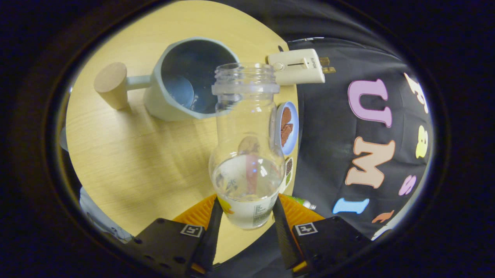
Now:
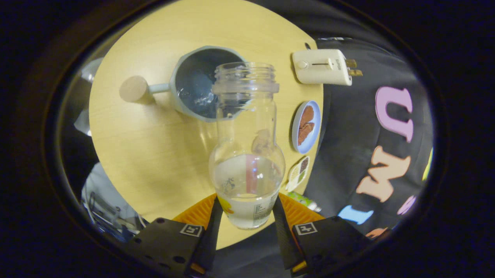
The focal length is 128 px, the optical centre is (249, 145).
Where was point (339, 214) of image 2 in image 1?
[334, 208]
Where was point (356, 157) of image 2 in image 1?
[337, 151]
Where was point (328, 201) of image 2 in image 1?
[320, 198]
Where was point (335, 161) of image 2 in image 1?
[317, 159]
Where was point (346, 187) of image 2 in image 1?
[334, 182]
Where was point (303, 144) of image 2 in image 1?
[286, 145]
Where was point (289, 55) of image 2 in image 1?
[264, 58]
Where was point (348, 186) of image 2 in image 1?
[336, 180]
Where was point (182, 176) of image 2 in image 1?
[164, 193]
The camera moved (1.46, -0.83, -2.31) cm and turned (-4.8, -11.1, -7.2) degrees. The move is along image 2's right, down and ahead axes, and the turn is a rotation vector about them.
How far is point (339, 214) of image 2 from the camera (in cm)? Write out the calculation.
Same point in image 1: (334, 208)
Lens distortion: too large to triangulate
Depth by eye ≈ 60.5 cm
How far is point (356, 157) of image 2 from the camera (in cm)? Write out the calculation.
Same point in image 1: (337, 151)
Lens distortion: too large to triangulate
Depth by eye ≈ 54.6 cm
